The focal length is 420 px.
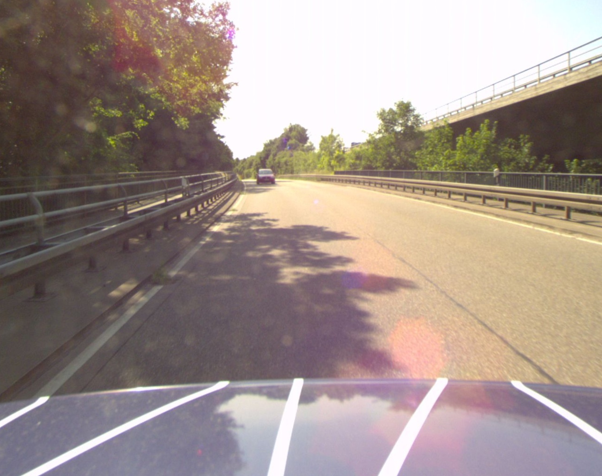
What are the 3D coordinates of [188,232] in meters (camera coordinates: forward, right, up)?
(10.60, -2.78, 0.17)

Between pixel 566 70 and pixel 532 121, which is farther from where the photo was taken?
pixel 532 121

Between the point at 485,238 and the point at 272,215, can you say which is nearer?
the point at 485,238

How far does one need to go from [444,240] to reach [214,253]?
15.6 ft

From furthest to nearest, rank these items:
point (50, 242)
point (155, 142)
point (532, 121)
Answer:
point (532, 121) > point (155, 142) > point (50, 242)

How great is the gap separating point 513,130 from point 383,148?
400 inches

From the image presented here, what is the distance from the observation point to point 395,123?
32.1 m

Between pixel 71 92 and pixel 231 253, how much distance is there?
31.2 feet

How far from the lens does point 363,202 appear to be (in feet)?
60.3

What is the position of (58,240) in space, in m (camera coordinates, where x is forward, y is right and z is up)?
(9.20, -5.19, -0.02)

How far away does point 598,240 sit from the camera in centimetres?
816

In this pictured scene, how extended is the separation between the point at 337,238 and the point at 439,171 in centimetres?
1557

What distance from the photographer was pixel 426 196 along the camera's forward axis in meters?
19.8

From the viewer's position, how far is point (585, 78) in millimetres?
18766

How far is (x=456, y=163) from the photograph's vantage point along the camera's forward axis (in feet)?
64.8

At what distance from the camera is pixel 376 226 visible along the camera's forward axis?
448 inches

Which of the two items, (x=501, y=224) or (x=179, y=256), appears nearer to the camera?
(x=179, y=256)

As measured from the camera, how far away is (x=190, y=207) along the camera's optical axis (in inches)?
431

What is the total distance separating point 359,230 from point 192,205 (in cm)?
440

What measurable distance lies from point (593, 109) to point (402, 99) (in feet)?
41.1

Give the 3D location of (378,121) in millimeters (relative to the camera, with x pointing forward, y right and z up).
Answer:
(33347, 6295, 9420)

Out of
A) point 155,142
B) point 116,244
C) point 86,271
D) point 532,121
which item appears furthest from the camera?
point 532,121

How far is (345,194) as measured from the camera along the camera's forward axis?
2393cm
